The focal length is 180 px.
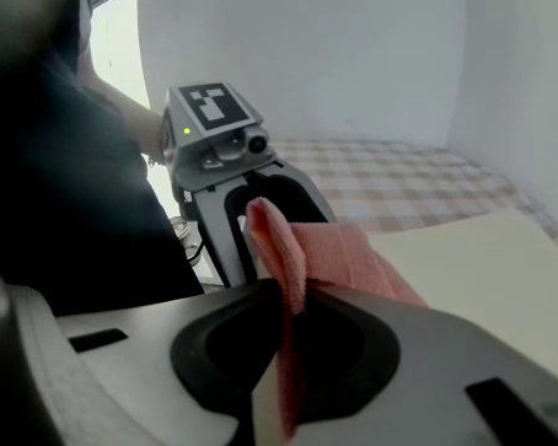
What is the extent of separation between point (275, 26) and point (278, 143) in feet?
1.103

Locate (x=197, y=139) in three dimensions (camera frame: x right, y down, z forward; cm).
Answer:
(-6.2, -6.0, 12.2)

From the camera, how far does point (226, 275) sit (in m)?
0.114

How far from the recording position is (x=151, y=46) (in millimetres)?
357

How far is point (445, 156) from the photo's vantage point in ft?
1.264

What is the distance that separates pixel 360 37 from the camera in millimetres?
319

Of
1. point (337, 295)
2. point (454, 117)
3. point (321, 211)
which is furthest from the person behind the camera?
point (454, 117)

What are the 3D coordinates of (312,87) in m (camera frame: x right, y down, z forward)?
(0.094, -0.381, 0.432)

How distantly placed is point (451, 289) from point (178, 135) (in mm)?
233

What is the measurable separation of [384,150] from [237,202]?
0.458 metres

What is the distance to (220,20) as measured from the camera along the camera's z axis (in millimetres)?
316

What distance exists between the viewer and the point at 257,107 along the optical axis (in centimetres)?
48.3

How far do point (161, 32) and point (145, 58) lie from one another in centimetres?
10.3

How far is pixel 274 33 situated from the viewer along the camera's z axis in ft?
1.117

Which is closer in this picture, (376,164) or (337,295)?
(337,295)

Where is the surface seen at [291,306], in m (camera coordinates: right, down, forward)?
(0.006, 0.044, 0.096)

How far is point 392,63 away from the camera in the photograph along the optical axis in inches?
13.76

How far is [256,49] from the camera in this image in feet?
1.226

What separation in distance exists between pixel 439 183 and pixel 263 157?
37.2cm

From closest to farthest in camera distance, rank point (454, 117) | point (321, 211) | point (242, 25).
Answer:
point (321, 211) < point (242, 25) < point (454, 117)

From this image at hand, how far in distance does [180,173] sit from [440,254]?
227 mm

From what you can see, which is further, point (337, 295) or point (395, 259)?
point (395, 259)
